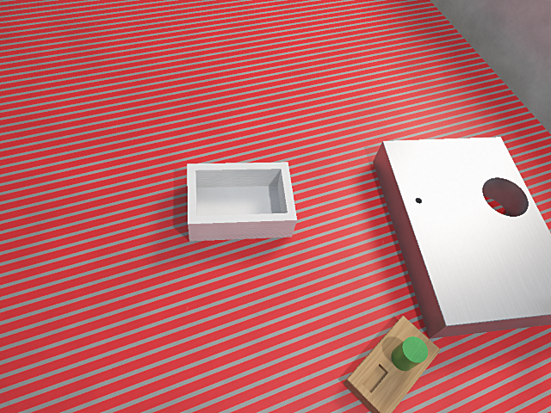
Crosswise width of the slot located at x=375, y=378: 0.4 inches
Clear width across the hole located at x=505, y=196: 1.9 inches
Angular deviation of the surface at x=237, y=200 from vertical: 90°
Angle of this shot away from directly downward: 33°
